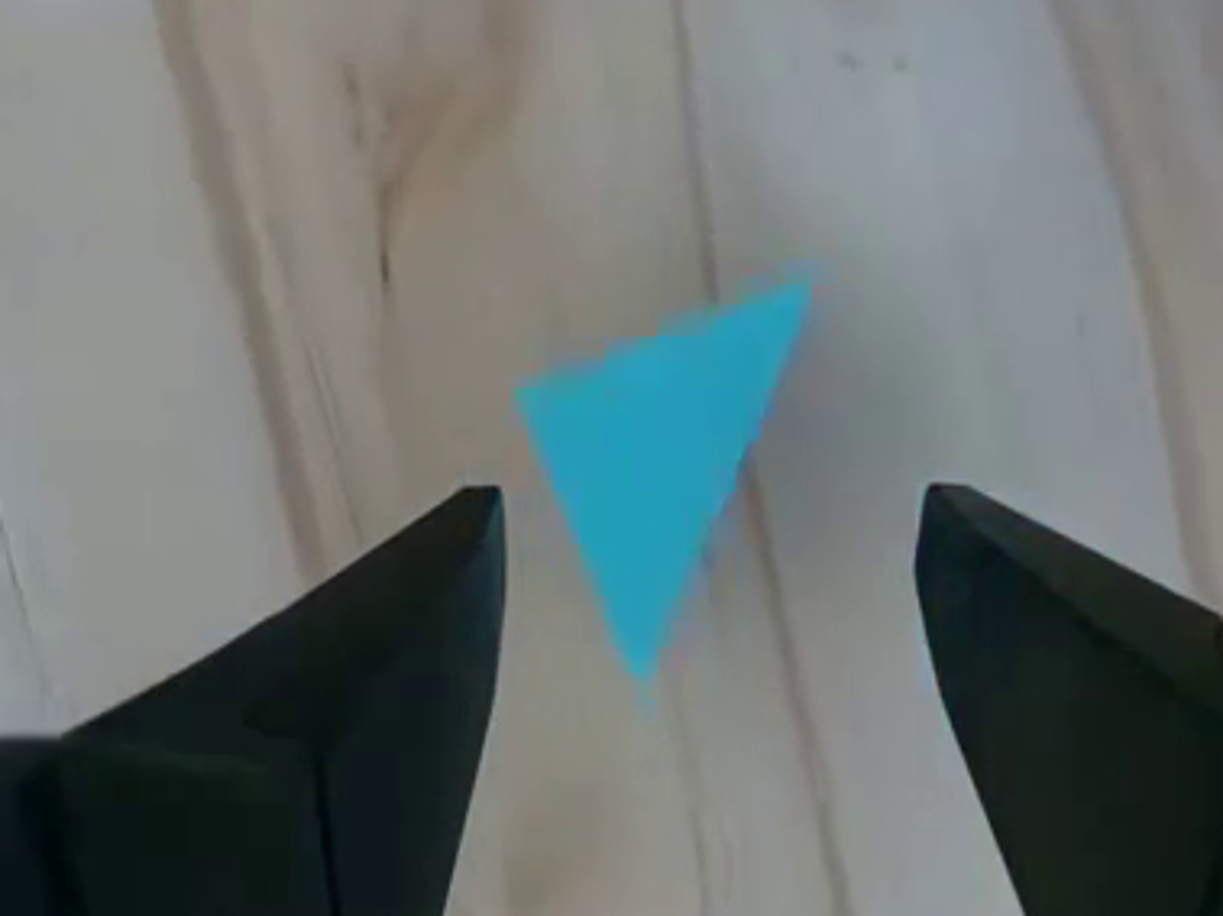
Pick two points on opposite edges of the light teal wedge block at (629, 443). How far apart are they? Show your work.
Actual size ≈ 3.7 cm
Endpoints: (515, 393), (735, 489)
Size in pixels = sqrt((735 - 515)^2 + (489 - 393)^2) = 240 px
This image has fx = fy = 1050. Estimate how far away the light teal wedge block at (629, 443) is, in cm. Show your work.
Depth = focal length * actual size / size in pixels = 1050 * 3.7 / 240 = 16.2 cm
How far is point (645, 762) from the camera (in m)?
0.166
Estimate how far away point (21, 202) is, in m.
0.167
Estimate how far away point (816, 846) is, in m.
0.165
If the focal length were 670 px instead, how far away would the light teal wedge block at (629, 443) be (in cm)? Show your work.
Depth = focal length * actual size / size in pixels = 670 * 3.7 / 240 = 10.3 cm
